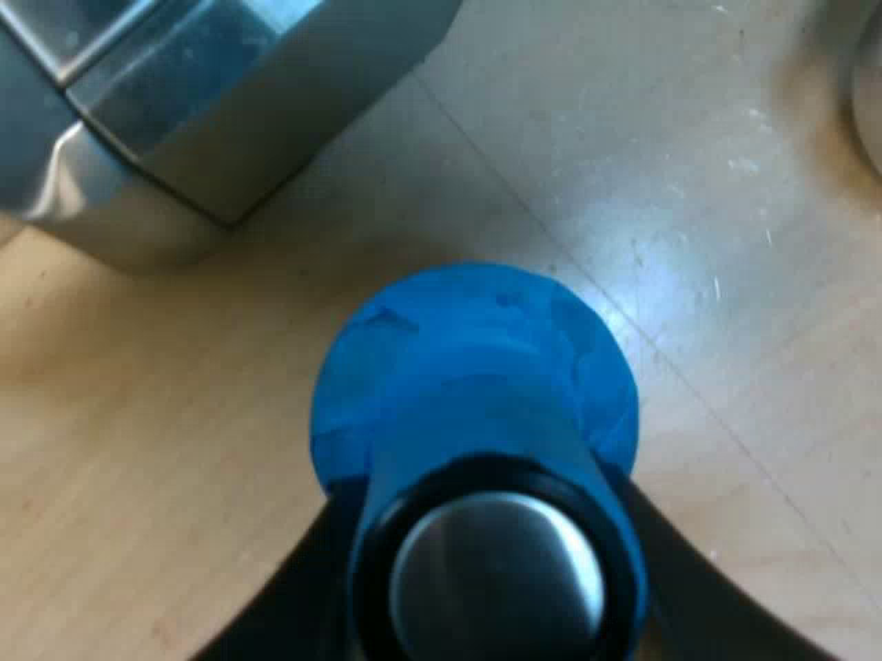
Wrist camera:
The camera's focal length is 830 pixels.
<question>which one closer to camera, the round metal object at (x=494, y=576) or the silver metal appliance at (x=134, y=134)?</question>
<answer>round metal object</answer>
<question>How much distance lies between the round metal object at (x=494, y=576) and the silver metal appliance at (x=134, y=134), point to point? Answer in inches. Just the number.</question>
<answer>3.7</answer>
